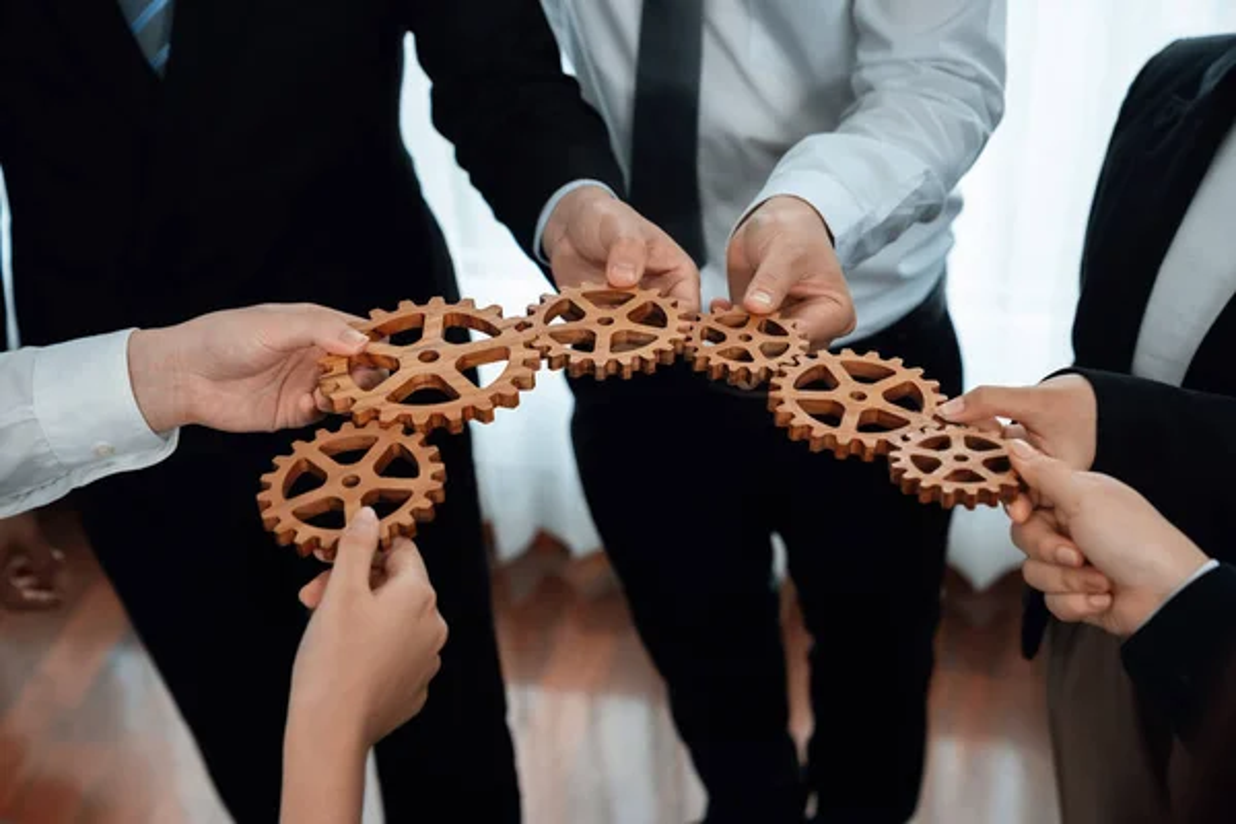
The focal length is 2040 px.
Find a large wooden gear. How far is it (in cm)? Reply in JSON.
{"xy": [433, 367], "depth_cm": 126.1}
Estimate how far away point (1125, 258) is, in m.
1.322
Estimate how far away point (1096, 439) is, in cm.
121.5
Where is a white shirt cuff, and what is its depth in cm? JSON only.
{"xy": [91, 402], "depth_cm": 126.8}
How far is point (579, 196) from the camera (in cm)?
141.7
